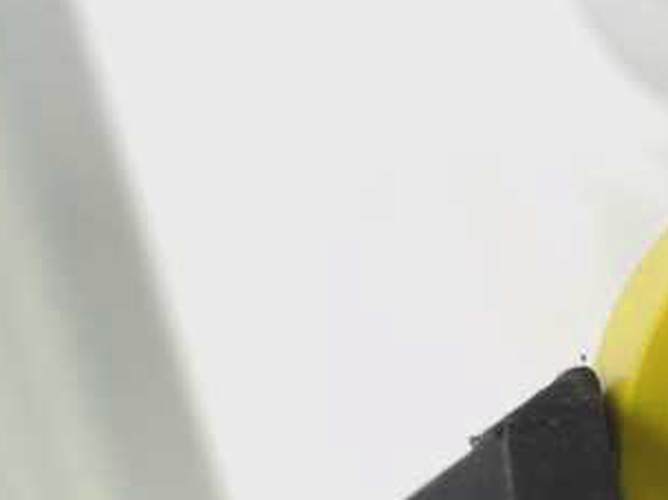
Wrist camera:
Question: How far from the camera would you say the white case @ (274, 150) is? Answer in cm.
Answer: about 24.9 cm

Question: does the camera sit more than 40 cm from the spot at pixel (386, 31)
Return a boolean.
Answer: false

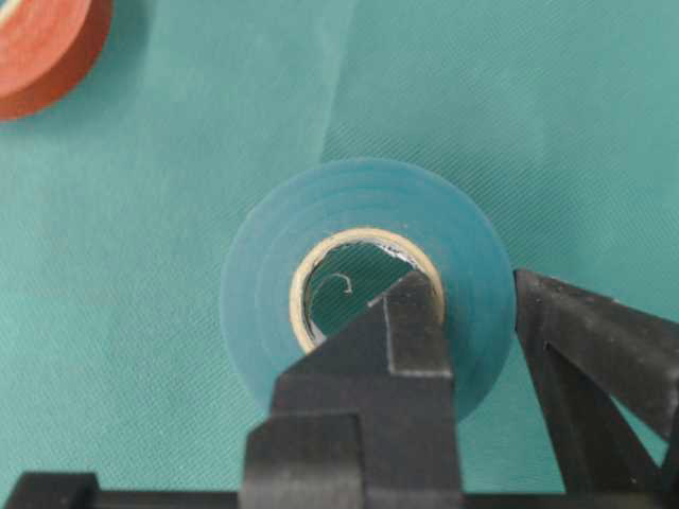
Question: How far from the camera would you say the spot at pixel (292, 66) is? Answer in cm.
Answer: about 21.0 cm

Question: does the camera sit more than 10 cm from the spot at pixel (651, 40)
Return a boolean.
Answer: true

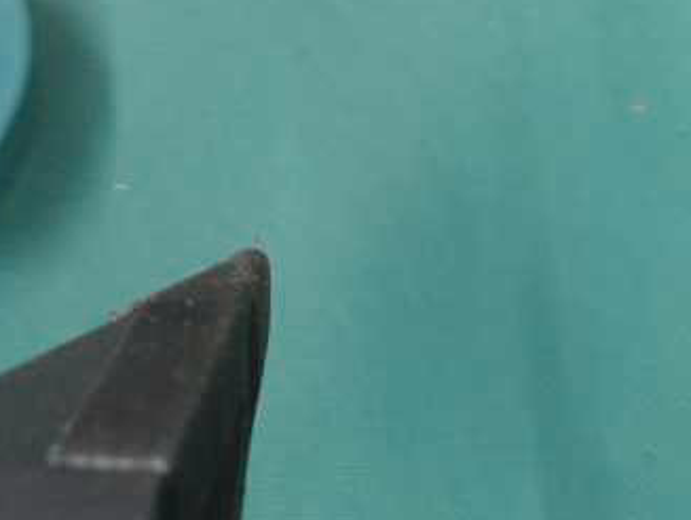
Question: How far from the camera would you say the spot at pixel (689, 149) is? Answer in cm.
Answer: about 26.1 cm

Question: does the camera sit more than 6.5 cm from the spot at pixel (77, 434)
Return a boolean.
Answer: true

